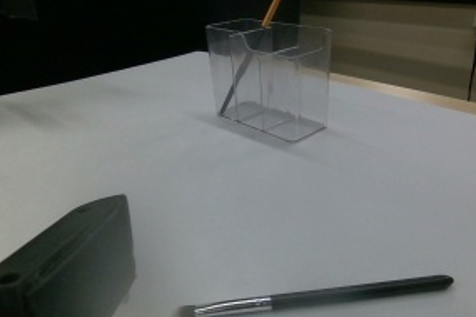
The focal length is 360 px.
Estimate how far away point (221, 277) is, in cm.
21.6
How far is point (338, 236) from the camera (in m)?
0.244
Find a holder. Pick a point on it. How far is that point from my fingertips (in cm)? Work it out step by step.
Where the fingertips would meet: at (303, 204), depth ~ 11.2 cm
Holder: at (273, 77), depth ~ 33.9 cm
Forward = object depth - fingertip depth = 33.9 - 11.2 = 22.7 cm
Right of the fingertips ~ -1.1 cm
Down from the fingertips ~ -10.5 cm
Distance = sqrt(forward**2 + right**2 + down**2) = sqrt(22.7**2 + (-1.1)**2 + (-10.5)**2) = 25.0 cm
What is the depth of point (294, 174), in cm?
31.3
